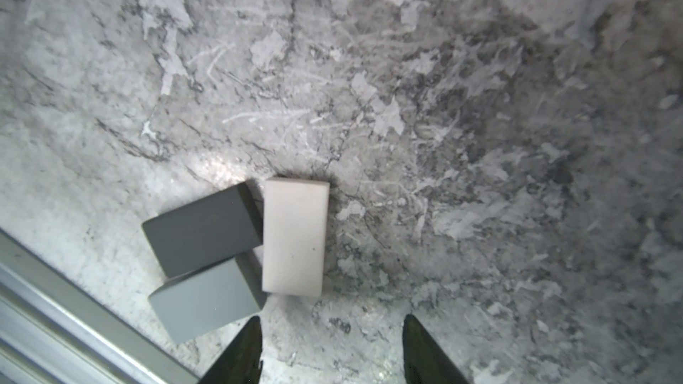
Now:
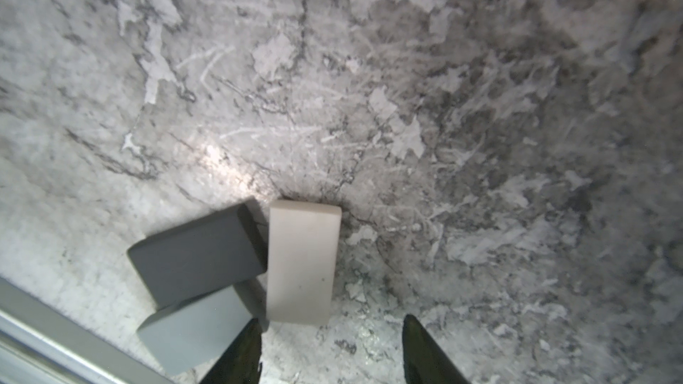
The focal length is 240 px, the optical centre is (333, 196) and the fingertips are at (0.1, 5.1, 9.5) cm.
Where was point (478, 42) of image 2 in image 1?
[446, 28]
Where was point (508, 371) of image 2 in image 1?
[507, 355]
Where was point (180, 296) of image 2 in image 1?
[186, 269]
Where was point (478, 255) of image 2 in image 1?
[464, 229]
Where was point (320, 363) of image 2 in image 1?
[316, 343]
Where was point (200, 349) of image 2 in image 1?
[203, 320]
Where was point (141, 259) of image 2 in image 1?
[153, 232]
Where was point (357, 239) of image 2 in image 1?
[346, 214]
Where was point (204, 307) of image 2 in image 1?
[207, 279]
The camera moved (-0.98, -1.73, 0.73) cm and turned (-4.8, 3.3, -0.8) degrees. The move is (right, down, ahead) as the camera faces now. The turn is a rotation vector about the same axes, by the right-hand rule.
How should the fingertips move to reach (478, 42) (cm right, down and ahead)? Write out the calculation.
Match in image 1: (446, 28)
Lens distortion: small
With the camera's turn undone = (446, 28) rotated by (4.8, -3.3, 0.8) degrees = (439, 3)
Shift in x = 439 - 478 = -39 px
Pixels from centre = 439 - 333 = 106 px
Depth = (focal length · move right - pixels from centre · move ahead) / shift = (240 · (-0.98) - 106 · 0.73) / (-39) = (-235.2 - 77.38) / (-39) = -312.58 / (-39) = 8.0 cm
Right of the camera ≈ 4.9 cm
Down from the camera ≈ -4.8 cm
Offset = (right, down, depth) - fingertips = (4.9, -4.8, 8.0) - (0.1, 5.1, 9.5) = (4.8, -9.9, -1.5) cm
Between the fingers? no
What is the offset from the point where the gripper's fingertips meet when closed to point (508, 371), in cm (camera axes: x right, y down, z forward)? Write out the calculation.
Match in image 1: (507, 355)
Lens distortion: small
With the camera's turn undone = (507, 355) rotated by (4.8, -3.3, 0.8) degrees = (477, 324)
Shift in y = 324 - 371 = -47 px
Pixels from centre = 324 - 196 = 128 px
Depth = (focal length · move down - pixels from centre · move ahead) / shift = (240 · (-1.73) - 128 · 0.73) / (-47) = (-415.2 - 93.44) / (-47) = -508.64 / (-47) = 10.8 cm
Right of the camera ≈ 7.9 cm
Down from the camera ≈ 7.4 cm
Offset = (right, down, depth) - fingertips = (7.9, 7.4, 10.8) - (0.1, 5.1, 9.5) = (7.8, 2.3, 1.3) cm
Between the fingers? no
